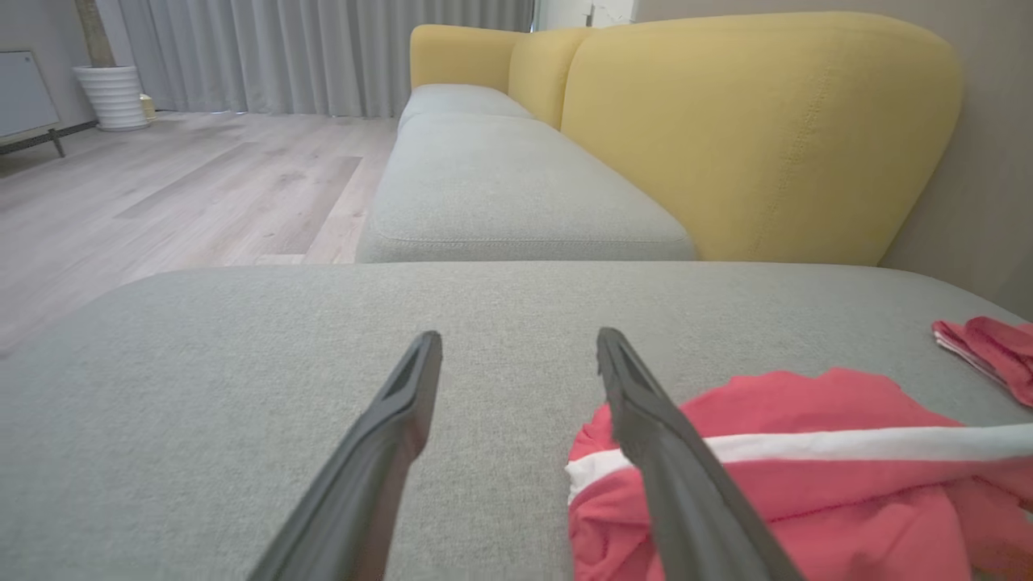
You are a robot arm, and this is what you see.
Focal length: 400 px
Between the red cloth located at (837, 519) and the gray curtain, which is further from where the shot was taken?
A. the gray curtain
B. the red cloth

A

